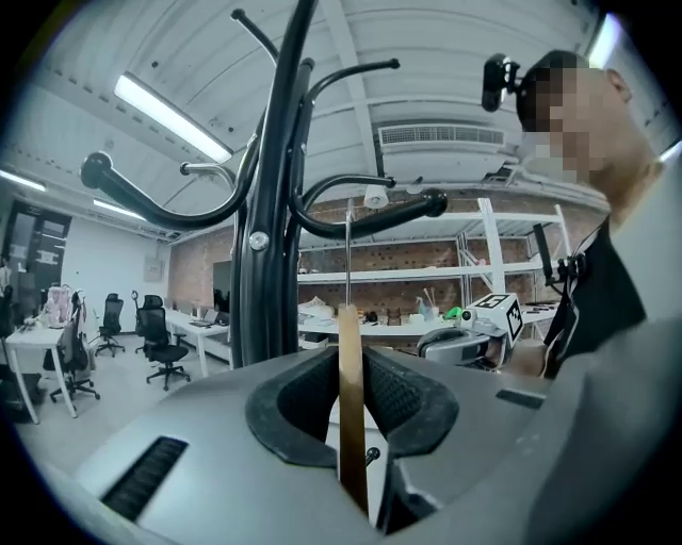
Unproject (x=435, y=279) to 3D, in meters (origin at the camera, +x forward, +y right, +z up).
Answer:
(1.577, 0.984, -0.088)

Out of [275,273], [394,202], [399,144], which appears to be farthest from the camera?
[394,202]

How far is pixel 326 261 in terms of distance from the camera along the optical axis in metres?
1.903

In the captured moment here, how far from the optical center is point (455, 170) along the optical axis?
1.338 meters

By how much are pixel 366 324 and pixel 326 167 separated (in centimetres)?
186.9

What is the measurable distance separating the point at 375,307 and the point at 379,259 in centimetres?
53.0

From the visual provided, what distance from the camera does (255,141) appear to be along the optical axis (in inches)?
4.11

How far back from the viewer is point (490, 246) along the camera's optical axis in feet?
3.017

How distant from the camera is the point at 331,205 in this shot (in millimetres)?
2046

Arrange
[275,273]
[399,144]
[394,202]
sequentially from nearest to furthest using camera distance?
[275,273], [399,144], [394,202]

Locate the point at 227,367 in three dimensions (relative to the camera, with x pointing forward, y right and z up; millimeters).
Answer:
(1998, -1817, -1530)

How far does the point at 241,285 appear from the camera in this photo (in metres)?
0.096

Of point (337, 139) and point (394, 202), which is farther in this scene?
point (394, 202)

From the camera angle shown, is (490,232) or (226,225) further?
(226,225)

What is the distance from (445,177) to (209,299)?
4032 millimetres

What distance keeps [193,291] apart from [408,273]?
152.15 inches

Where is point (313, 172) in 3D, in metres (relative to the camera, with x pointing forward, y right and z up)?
(1.909, -0.380, 1.294)

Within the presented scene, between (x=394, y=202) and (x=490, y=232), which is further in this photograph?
(x=394, y=202)

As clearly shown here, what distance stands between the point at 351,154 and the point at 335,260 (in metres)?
1.253

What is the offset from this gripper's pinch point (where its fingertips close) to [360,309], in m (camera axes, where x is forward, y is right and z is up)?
(1.645, 0.192, -0.371)

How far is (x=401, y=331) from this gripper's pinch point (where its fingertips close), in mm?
1090

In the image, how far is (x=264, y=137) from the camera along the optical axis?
10.2 centimetres

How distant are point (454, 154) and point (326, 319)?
1936 mm

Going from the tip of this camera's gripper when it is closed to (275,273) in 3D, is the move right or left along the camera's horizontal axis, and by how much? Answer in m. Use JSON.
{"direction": "left", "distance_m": 0.052}

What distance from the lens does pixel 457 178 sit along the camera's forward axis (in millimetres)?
1447

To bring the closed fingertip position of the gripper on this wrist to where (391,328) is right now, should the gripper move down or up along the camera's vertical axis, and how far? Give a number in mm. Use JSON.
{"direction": "down", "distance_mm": 354}

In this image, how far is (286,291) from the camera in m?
0.105
